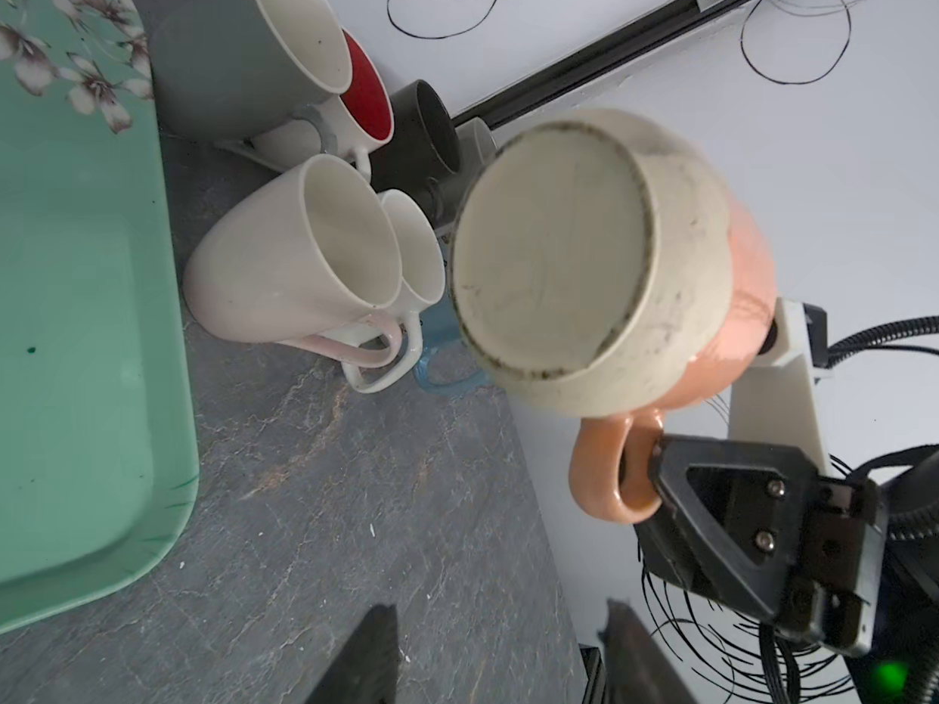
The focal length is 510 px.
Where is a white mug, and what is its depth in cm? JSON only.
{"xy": [292, 268], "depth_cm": 25.2}
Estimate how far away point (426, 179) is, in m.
0.45
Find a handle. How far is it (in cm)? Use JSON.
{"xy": [615, 495], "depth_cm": 17.9}
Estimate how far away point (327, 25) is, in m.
0.32
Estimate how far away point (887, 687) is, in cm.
22.9
